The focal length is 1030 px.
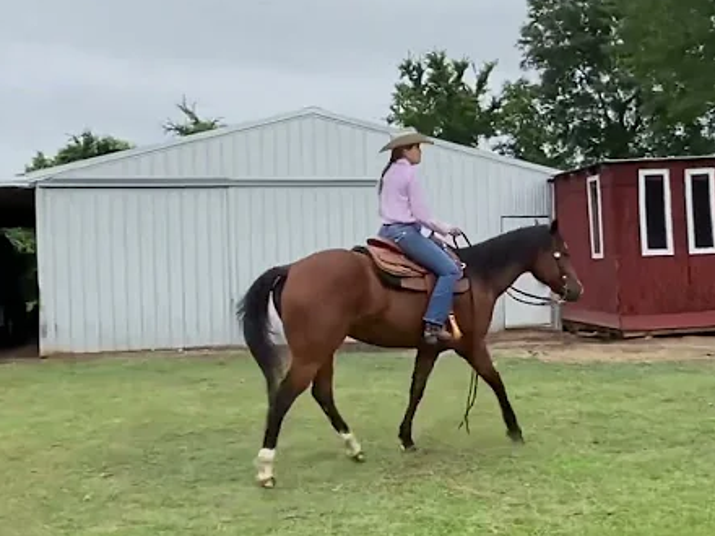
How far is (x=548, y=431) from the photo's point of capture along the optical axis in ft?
23.4

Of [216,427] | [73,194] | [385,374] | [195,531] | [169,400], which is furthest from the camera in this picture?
[73,194]

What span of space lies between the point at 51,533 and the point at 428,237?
283 cm

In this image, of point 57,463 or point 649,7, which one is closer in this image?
point 57,463

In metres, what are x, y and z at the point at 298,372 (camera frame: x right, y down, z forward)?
(-0.34, 0.60, 5.97)

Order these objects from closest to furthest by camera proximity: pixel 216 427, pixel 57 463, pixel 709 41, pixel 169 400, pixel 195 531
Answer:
pixel 195 531, pixel 57 463, pixel 216 427, pixel 169 400, pixel 709 41

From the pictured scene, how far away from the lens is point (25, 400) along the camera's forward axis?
1016cm

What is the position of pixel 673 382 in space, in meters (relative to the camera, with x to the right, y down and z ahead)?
(2.97, 1.08, 9.53)

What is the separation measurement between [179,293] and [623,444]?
10.1 m

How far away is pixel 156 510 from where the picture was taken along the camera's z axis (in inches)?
207

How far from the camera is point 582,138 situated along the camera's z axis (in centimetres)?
4083

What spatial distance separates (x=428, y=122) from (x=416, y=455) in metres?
35.1

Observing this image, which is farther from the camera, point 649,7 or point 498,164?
point 649,7

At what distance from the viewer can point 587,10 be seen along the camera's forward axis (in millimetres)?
41100

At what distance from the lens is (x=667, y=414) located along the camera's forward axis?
7.58m

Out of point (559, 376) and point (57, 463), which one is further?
point (559, 376)

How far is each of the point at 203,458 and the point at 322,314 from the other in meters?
1.36

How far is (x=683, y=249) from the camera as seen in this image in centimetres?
1418

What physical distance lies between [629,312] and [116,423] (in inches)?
325

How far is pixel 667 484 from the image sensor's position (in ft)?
17.1

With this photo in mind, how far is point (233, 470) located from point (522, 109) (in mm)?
36337

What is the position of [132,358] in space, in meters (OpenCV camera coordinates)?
(-3.06, 1.23, 14.37)

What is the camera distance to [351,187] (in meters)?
16.0
